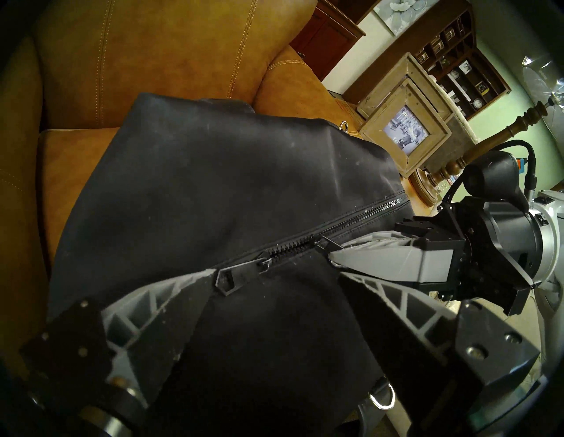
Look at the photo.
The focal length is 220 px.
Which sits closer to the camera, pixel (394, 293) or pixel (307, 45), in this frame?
pixel (394, 293)

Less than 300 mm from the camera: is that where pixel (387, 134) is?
nope

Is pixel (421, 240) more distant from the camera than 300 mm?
nope

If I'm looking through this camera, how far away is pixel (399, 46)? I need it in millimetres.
2281 mm

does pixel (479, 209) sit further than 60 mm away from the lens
yep

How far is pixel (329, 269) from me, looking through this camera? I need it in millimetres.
160 mm

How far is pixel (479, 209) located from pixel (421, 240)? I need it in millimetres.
53 mm

